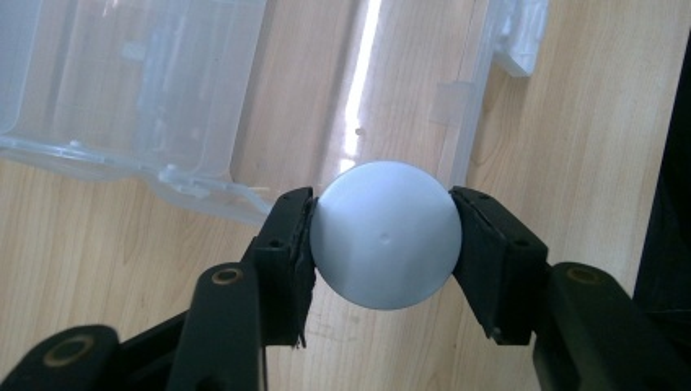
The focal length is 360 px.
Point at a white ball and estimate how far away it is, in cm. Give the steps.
Position in the image: (385, 233)
Opposite edges: (310, 235), (460, 235)
Size in the image = 460 − 310 = 150 px
True size ≈ 3.8 cm
Distance = focal length × true size ÷ size in the image = 360 × 3.8 ÷ 150 = 9.1 cm
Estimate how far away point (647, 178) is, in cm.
25.8
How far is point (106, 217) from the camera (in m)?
0.327
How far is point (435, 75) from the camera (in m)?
0.282
